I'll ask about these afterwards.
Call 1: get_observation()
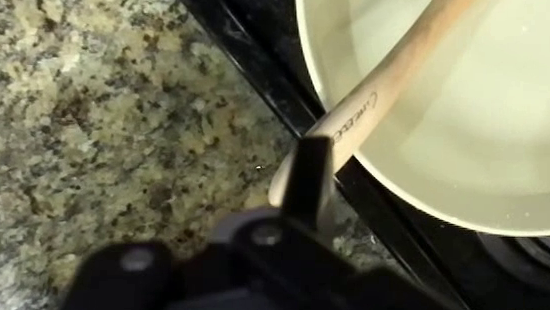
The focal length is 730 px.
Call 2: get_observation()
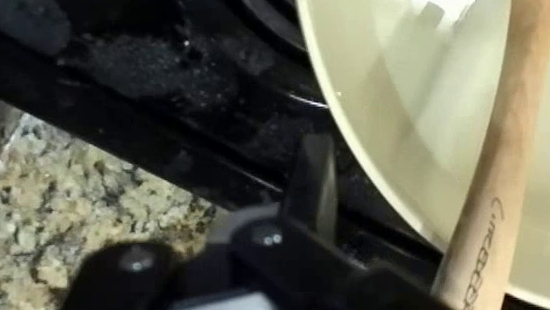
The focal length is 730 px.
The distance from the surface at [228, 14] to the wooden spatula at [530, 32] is 116 millimeters.
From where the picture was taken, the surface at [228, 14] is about 289 millimeters away.
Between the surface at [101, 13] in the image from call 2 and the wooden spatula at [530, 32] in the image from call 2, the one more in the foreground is the wooden spatula at [530, 32] in the image from call 2.
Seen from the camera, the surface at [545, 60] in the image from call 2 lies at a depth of 248 millimeters.
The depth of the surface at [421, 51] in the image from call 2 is 287 millimeters.
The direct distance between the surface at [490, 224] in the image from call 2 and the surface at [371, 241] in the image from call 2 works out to 80 millimeters.
